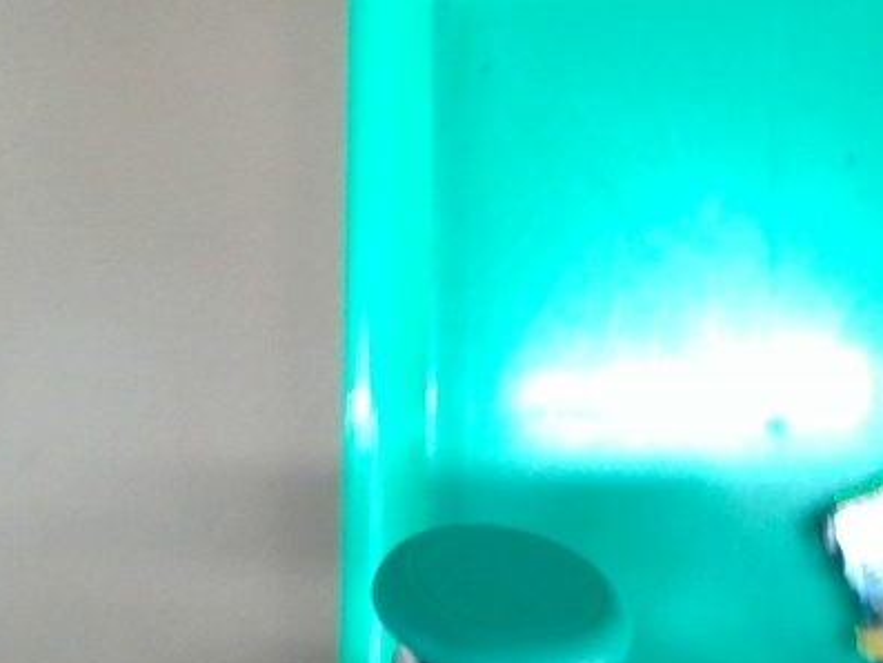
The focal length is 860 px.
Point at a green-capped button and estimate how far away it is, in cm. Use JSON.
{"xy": [494, 604], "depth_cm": 13.3}
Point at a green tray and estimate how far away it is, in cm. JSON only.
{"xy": [761, 201], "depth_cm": 25.8}
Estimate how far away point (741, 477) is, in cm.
25.7
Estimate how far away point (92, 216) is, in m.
0.290
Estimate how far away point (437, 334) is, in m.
0.270
